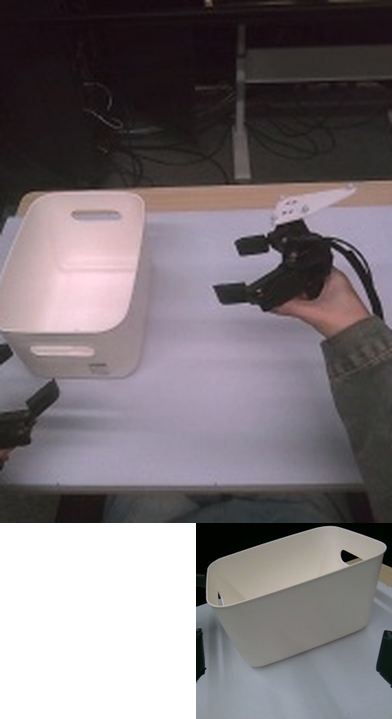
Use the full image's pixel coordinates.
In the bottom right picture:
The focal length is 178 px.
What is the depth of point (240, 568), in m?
0.365
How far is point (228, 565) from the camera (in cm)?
35.2
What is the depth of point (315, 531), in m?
0.363
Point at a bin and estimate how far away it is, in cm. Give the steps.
Pixel: (295, 596)
Edge pixels: (219, 619), (381, 565)
Size in the image = sqrt((381 - 219)**2 + (619 - 565)**2) = 171 px
Physical size ~ 22.9 cm
Distance = focal length * physical size / size in the image = 178 * 22.9 / 171 = 23.8 cm
